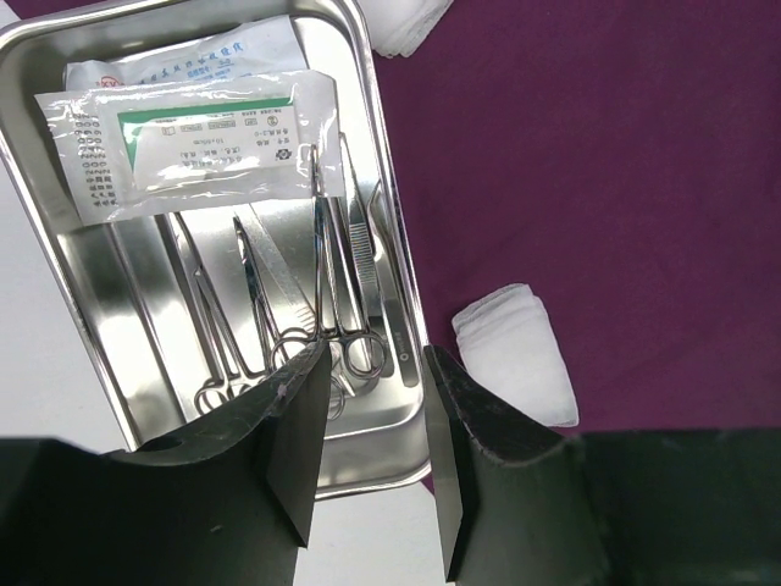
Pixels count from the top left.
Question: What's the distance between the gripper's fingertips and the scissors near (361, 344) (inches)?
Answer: About 4.7 in straight-line.

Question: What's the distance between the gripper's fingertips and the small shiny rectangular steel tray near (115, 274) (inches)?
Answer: About 6.9 in straight-line.

